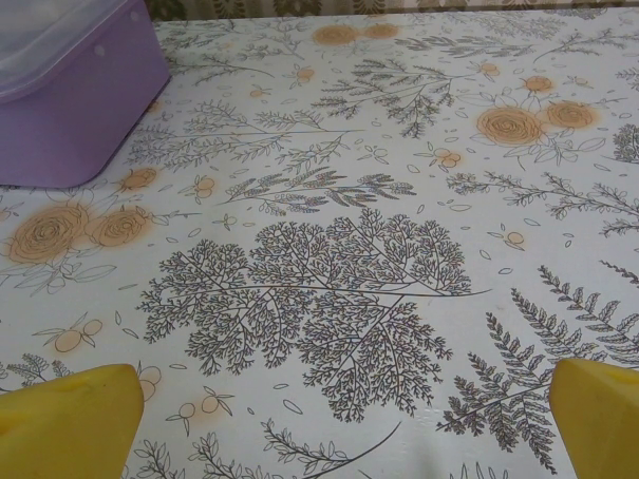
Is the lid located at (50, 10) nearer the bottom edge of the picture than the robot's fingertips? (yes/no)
no
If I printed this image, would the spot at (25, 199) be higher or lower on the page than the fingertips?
higher
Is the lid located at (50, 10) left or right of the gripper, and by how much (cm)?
15.4 cm left
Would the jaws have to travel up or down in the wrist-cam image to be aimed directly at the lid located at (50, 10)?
up
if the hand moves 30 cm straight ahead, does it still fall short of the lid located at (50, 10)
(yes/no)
no
